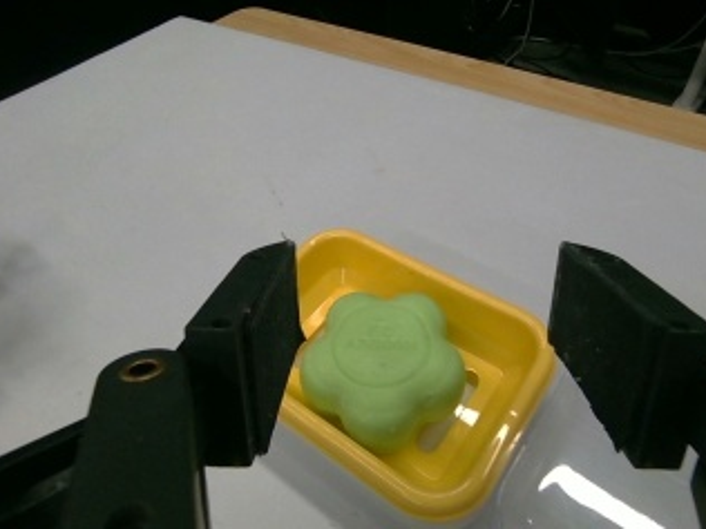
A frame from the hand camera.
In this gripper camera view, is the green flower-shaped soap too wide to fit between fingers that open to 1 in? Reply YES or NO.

YES

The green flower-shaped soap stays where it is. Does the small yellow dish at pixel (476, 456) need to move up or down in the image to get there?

up

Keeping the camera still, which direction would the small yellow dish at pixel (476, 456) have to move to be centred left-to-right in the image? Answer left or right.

left

